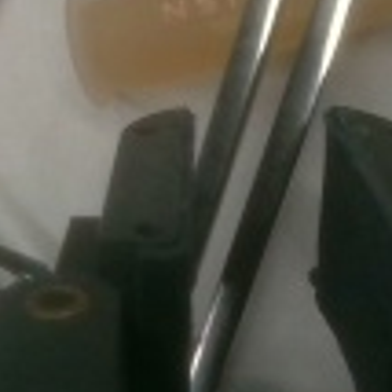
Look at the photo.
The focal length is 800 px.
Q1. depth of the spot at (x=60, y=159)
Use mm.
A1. 145 mm.

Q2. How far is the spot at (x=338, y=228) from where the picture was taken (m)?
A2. 0.093 m.

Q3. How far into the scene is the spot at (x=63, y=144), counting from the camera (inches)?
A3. 5.7 in.

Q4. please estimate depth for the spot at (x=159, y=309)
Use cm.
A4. 7.4 cm.

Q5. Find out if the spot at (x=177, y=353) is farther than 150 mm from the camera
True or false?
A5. False.

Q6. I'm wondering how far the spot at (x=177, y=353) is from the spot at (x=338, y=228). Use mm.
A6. 28 mm.

